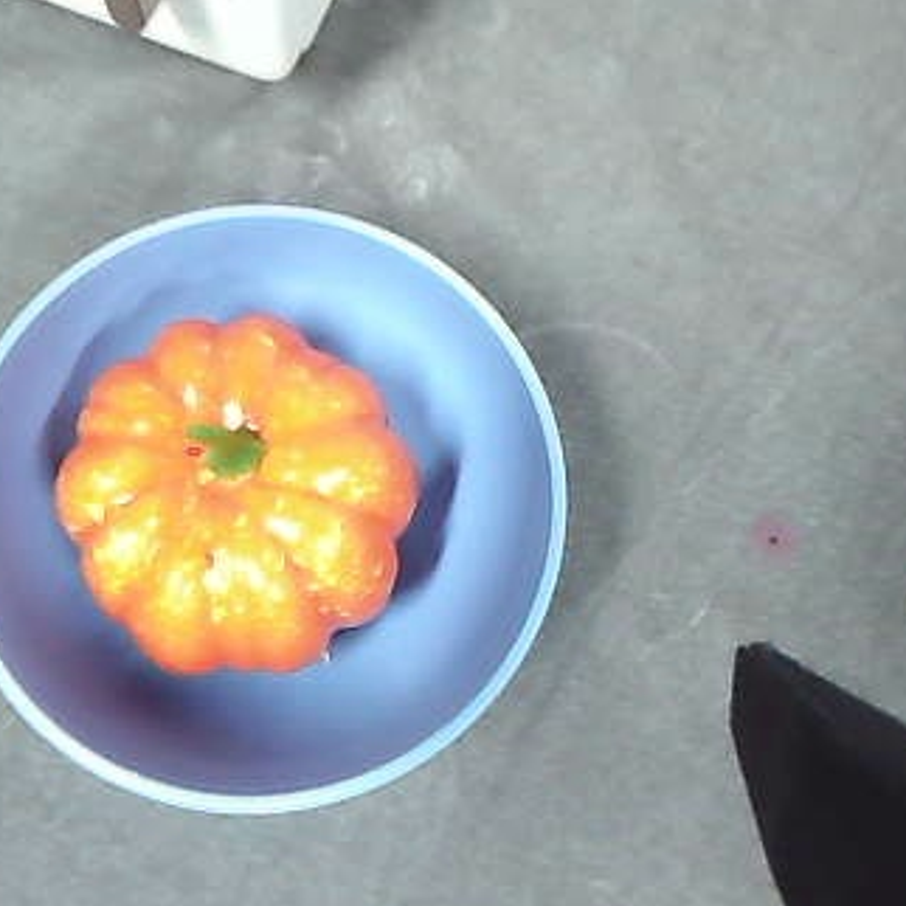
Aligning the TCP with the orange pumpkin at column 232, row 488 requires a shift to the left.
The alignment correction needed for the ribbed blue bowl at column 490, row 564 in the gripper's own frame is 0.045 m to the right and 0.074 m down.
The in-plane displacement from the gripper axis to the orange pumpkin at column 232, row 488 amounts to 0.014 m to the left and 0.047 m down.
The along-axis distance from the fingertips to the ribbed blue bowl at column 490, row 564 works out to 0.158 m.
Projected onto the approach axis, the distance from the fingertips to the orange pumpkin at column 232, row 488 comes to 0.143 m.
